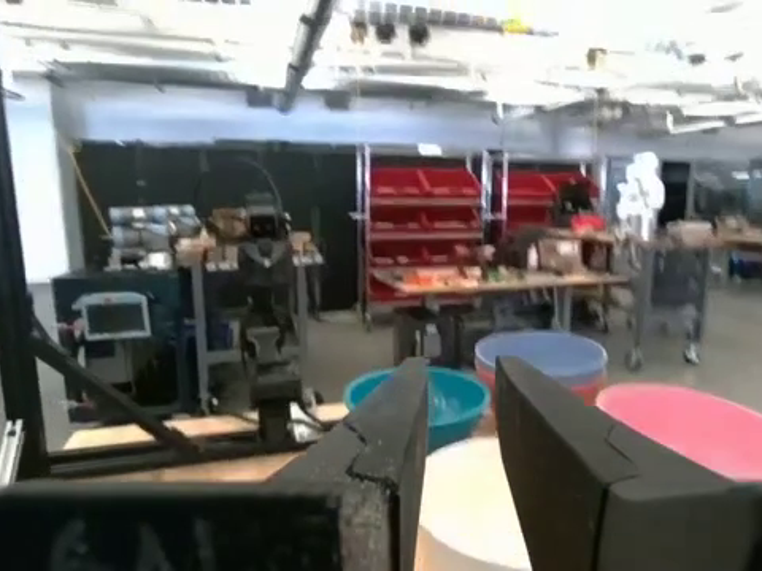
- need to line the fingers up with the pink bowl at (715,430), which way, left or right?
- right
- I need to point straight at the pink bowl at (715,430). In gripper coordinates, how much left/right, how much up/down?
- right 0.246 metres, down 0.211 metres
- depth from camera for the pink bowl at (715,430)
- 0.434 metres
